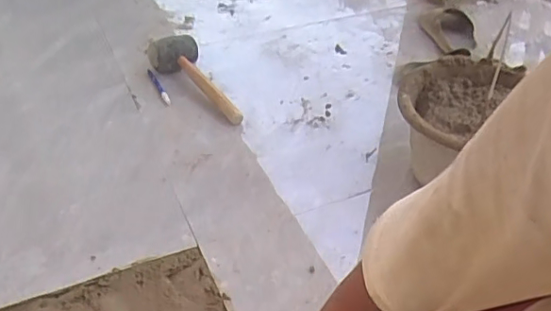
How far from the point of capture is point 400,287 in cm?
33.8

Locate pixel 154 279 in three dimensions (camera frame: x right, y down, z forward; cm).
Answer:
(-17.3, 17.6, 77.7)

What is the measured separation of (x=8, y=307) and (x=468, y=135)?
0.70 meters

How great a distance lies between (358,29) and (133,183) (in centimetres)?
75.7

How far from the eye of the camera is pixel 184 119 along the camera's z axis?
107.5 cm

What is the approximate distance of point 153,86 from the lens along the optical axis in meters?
1.17

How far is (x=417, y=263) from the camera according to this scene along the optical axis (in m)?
0.33

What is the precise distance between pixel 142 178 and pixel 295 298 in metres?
0.36

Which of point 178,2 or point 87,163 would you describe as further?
point 178,2

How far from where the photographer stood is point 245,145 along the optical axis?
100.7 cm

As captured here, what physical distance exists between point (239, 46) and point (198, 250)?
66.7cm

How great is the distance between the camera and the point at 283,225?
0.84 metres

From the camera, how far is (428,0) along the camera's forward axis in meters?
1.54

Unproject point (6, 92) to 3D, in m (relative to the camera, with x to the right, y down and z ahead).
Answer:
(-0.608, -0.143, 1.230)

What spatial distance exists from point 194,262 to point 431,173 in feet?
1.25

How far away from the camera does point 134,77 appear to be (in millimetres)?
1191

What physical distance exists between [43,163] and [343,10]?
0.89 m

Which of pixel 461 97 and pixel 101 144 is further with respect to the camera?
pixel 101 144

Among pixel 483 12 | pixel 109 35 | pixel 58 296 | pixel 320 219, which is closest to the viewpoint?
pixel 58 296

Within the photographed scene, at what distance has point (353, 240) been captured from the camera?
82.0cm

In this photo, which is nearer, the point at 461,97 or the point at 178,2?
the point at 461,97

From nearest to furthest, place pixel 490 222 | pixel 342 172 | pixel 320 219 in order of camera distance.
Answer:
1. pixel 490 222
2. pixel 320 219
3. pixel 342 172

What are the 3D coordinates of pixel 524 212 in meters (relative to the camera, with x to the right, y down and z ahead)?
(0.119, 0.027, 0.259)
